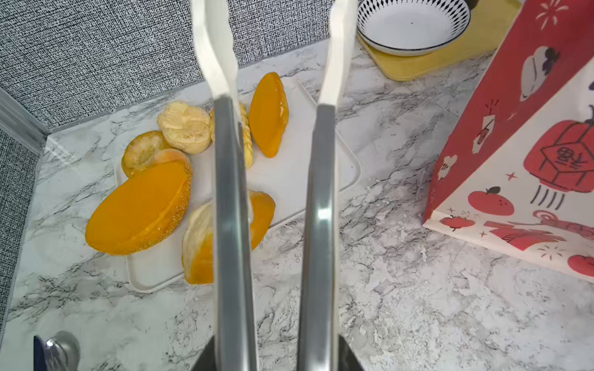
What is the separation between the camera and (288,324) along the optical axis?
354 mm

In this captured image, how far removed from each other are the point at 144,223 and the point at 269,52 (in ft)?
1.437

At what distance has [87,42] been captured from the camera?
504 mm

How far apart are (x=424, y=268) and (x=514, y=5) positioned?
1.792 ft

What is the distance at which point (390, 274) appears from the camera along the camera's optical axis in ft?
1.231

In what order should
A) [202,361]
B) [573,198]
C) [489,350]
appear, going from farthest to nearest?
1. [489,350]
2. [573,198]
3. [202,361]

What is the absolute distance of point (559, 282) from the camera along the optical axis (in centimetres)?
35.8

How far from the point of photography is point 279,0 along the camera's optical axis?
56.1 centimetres

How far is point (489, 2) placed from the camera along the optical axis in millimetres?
607

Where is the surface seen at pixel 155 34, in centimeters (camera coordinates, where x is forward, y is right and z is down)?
(53.9, -28.1, -28.0)

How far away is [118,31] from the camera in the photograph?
1.680 ft

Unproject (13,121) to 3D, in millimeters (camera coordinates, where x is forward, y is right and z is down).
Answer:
(514, -563, -118)

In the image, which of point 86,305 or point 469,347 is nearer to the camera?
point 469,347

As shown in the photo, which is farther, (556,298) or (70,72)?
(70,72)

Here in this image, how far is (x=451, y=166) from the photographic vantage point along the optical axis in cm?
34.3

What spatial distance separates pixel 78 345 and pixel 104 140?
34.7 centimetres

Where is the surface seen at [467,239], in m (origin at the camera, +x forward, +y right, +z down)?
(0.388, 0.218, 0.065)

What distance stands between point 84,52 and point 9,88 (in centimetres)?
16.7

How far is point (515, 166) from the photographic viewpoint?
25.3 centimetres

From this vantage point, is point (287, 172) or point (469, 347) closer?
point (469, 347)

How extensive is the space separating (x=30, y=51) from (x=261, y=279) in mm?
575

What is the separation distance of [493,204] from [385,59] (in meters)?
0.349

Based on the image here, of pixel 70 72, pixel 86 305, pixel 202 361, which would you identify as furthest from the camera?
pixel 70 72
